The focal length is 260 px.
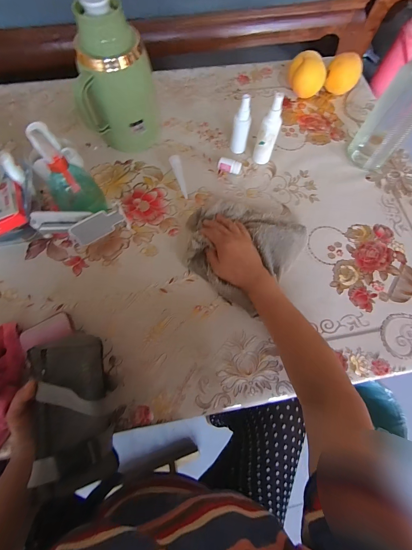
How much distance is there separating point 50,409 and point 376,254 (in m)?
0.59

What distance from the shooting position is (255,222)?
495 mm

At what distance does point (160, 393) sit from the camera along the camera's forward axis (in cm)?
40.3

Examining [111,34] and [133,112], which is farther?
[133,112]

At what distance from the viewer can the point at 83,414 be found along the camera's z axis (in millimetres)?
320

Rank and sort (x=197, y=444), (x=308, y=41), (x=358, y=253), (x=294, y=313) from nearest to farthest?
(x=294, y=313) → (x=358, y=253) → (x=197, y=444) → (x=308, y=41)

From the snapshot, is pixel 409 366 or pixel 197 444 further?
pixel 197 444

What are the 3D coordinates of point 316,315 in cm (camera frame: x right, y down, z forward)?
(19.6, 7.2, 45.5)

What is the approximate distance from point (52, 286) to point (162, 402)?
10.96 inches

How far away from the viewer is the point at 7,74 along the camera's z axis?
1.39 m

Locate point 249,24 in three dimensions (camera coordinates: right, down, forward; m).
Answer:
(0.190, -1.102, 1.130)

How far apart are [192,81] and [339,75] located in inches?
14.12

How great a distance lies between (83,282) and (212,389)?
0.953 feet

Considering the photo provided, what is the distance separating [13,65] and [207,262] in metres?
1.75

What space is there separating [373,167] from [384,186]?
50 millimetres

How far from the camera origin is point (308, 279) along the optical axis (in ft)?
1.55

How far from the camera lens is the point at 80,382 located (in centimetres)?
33.8

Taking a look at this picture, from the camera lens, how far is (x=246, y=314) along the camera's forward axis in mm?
451

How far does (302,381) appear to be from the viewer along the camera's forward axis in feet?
1.14

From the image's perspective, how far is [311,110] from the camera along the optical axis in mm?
631

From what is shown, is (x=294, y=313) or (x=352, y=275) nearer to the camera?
(x=294, y=313)

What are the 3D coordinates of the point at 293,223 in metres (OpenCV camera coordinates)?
(0.168, -0.098, 0.490)

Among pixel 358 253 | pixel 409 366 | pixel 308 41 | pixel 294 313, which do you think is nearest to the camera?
pixel 294 313
